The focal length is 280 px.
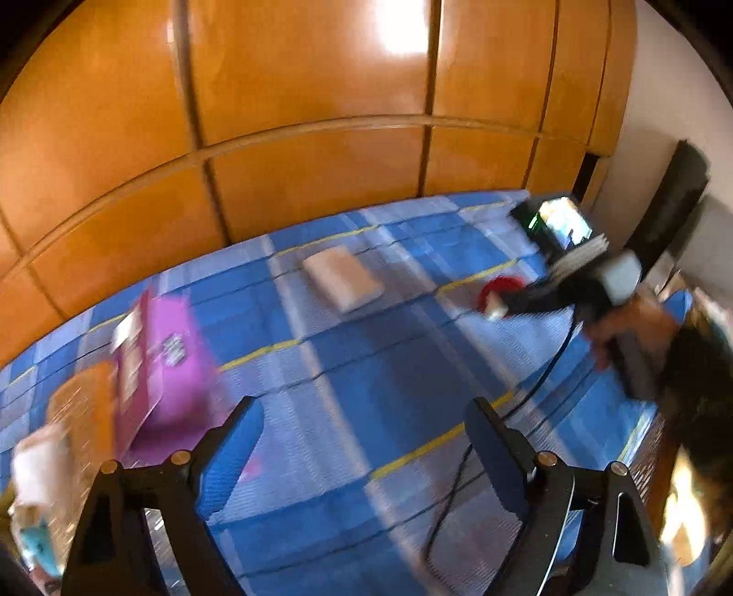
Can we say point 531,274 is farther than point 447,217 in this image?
No

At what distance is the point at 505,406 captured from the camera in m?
0.244

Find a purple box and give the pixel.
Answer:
(161, 367)

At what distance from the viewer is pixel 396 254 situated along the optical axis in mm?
373

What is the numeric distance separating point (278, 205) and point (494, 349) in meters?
0.390

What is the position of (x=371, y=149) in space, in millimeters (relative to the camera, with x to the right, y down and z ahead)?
(12, -295, 424)

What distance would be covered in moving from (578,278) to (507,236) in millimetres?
311

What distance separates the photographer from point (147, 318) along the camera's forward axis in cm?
13.0

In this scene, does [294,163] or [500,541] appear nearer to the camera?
[500,541]

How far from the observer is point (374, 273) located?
0.351 metres

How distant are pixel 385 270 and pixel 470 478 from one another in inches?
10.20

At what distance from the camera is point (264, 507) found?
0.597ft

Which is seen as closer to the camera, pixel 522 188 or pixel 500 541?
pixel 500 541

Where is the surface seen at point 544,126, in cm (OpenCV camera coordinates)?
(49.7, -53.1, 51.5)

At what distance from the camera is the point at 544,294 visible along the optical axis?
192mm

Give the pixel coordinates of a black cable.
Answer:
(453, 489)

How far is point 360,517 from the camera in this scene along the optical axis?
18.3 centimetres

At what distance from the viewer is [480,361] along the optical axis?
27.8 cm

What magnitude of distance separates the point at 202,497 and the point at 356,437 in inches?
7.28
